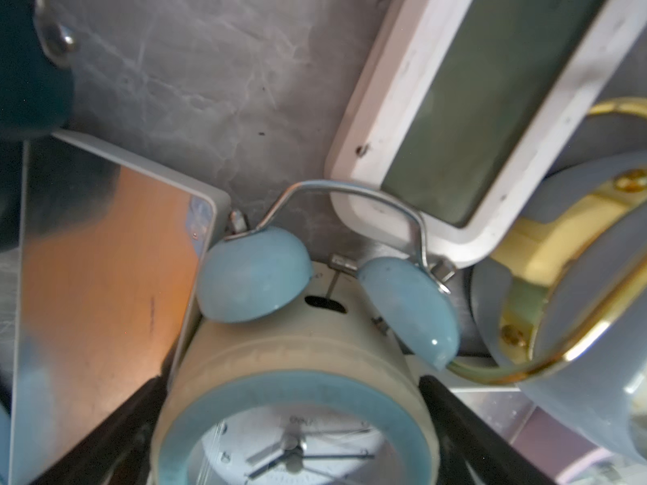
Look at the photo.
Which side of the cream alarm clock at 292,377 would I tap, left or right as seen in the image, to move it farther from the white digital clock at 459,125?

Right

Supposing the image were spun a quarter turn twice, would the cream alarm clock at 292,377 lie to the right or left of the white digital clock at 459,125?

Right

